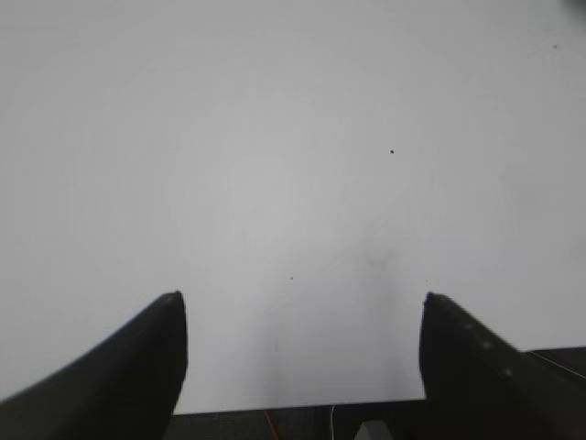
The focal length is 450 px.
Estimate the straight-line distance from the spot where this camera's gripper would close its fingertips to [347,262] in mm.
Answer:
182

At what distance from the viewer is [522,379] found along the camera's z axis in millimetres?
78

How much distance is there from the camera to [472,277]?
11.67 inches

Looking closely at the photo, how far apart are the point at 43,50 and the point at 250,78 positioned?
0.506 ft

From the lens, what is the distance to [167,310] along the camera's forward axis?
106 millimetres

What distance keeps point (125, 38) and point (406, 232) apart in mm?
247

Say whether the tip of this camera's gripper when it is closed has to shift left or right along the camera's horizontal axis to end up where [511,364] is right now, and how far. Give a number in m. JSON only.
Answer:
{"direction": "right", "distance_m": 0.037}

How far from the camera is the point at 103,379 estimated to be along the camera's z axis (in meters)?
0.078

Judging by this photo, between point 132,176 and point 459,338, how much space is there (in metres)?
0.269

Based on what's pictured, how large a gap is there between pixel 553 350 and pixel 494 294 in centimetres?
4.9

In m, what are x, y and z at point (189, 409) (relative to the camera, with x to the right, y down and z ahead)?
(-0.066, 0.127, 0.284)

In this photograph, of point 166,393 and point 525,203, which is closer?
point 166,393

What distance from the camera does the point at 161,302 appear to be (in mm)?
111

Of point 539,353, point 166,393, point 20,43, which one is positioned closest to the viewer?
point 166,393

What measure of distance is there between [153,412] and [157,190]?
0.230 meters

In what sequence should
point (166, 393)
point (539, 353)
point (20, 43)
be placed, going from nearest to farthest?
point (166, 393) < point (539, 353) < point (20, 43)

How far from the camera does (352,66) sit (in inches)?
12.88

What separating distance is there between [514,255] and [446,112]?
10.8 cm

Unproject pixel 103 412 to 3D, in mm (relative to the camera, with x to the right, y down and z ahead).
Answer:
(-32, 34, 75)

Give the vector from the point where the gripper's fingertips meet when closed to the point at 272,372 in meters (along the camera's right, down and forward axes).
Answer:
(-0.017, 0.073, 0.167)

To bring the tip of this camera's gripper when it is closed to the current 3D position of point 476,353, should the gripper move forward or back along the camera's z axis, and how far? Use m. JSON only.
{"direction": "back", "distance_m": 0.033}

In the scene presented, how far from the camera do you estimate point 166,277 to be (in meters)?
0.299

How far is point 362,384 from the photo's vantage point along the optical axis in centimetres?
28.4

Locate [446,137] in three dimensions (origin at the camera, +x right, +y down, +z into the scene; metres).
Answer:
(0.105, -0.049, 0.315)

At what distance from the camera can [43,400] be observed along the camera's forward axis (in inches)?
2.80

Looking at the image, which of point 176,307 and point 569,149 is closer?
point 176,307

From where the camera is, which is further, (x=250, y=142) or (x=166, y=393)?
(x=250, y=142)
